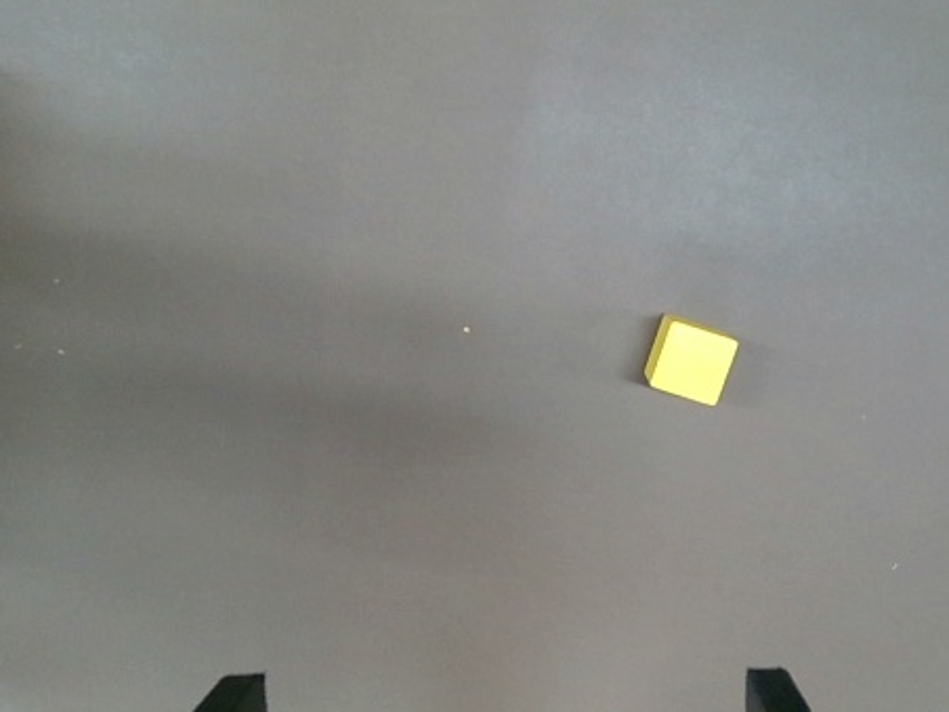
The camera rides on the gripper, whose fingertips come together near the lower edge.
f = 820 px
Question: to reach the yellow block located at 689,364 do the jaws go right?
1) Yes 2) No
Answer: 1) Yes

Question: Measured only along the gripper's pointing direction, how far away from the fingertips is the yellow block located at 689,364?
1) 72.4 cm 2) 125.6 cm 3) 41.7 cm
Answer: 3) 41.7 cm

